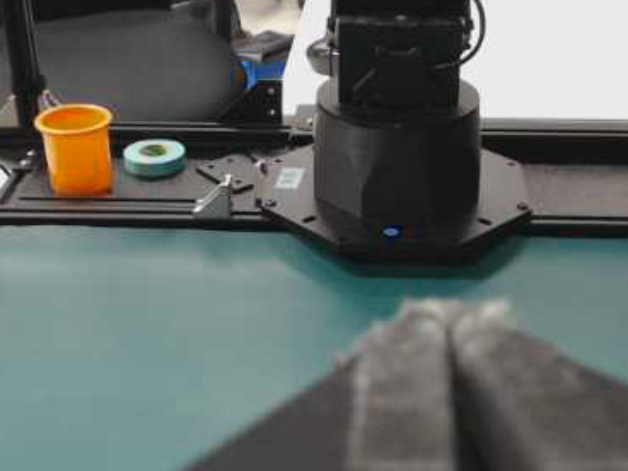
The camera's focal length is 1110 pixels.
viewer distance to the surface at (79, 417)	61.7 centimetres.
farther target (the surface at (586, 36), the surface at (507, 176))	The surface at (586, 36).
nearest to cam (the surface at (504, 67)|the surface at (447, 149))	The surface at (447, 149).
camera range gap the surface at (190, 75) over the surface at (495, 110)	74.4 centimetres.
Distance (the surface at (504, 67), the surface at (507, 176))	32.5 centimetres.
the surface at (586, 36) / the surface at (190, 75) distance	73.6 centimetres.
